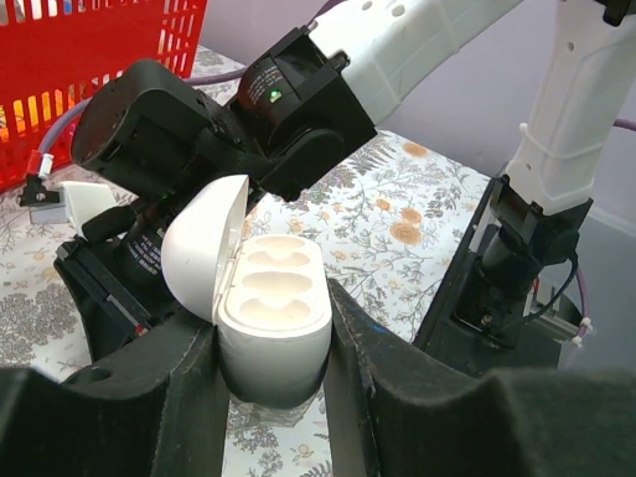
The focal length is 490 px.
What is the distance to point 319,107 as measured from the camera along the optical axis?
277mm

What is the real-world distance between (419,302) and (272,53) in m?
0.331

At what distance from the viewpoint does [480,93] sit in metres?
0.766

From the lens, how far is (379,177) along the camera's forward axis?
0.701 m

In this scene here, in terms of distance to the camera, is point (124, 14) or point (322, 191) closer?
point (124, 14)

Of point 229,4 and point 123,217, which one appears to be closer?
point 123,217

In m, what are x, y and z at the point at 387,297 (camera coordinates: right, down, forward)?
(0.074, 0.064, 0.533)

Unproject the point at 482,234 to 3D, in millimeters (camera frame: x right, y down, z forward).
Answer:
(217, -5, 659)

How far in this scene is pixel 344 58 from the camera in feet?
0.893

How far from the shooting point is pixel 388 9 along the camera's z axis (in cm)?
27.5

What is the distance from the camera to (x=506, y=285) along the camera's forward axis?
0.559m

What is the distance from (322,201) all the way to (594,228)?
16.40 inches

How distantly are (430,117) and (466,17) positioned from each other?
1.809ft

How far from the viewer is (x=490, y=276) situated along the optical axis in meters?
0.567

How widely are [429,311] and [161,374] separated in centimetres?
48.7

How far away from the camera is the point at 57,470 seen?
4.4 cm

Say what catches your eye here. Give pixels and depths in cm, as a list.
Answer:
- case (273,285): 11.1 cm
